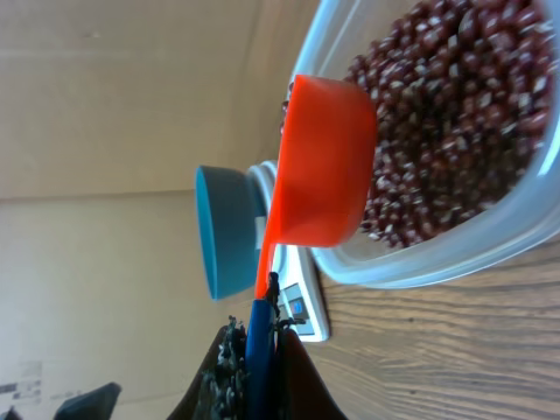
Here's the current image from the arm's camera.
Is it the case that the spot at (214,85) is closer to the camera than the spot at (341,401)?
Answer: No
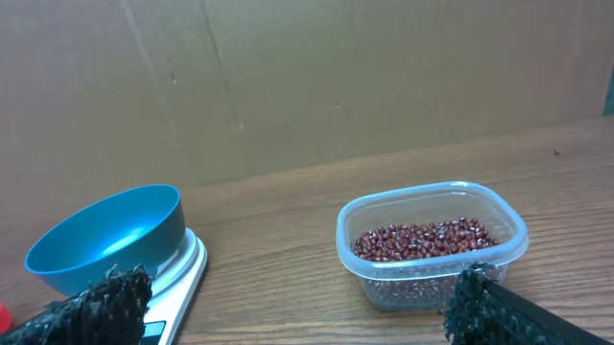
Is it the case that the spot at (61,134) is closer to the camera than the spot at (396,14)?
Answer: No
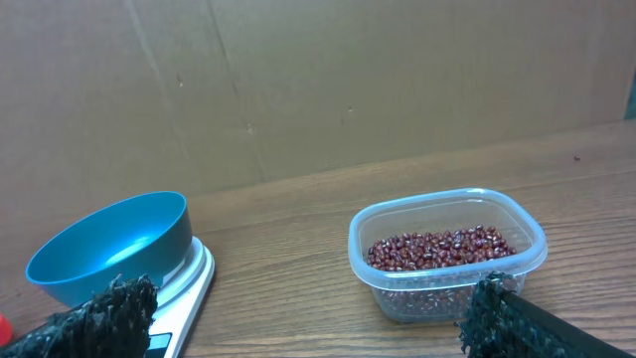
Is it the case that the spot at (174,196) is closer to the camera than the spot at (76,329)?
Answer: No
